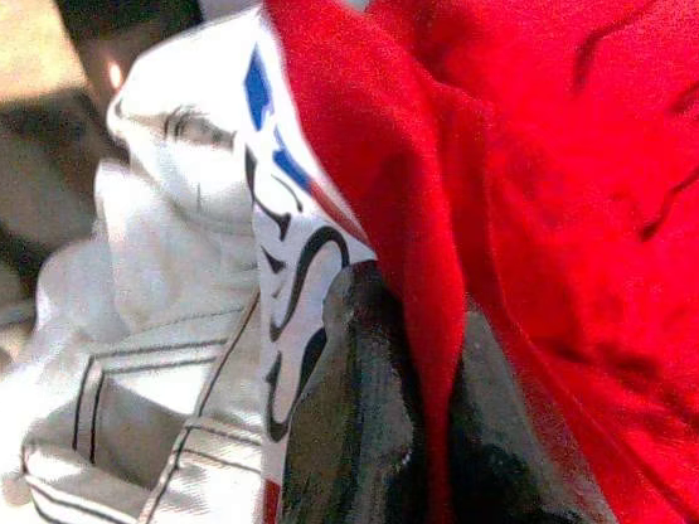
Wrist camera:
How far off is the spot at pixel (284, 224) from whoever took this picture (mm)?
127mm
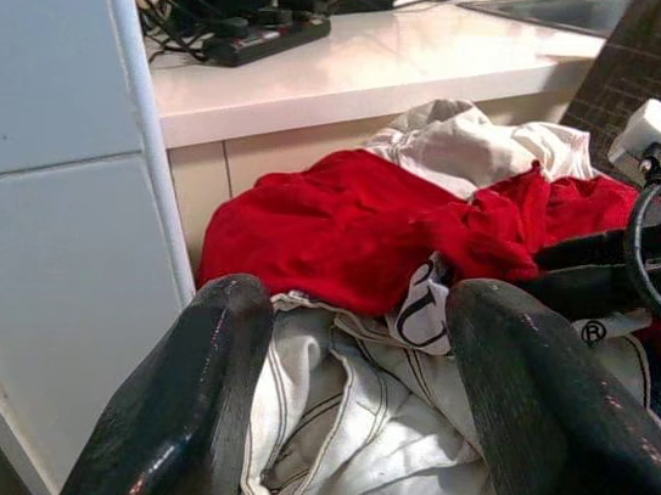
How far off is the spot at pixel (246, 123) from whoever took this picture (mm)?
498mm
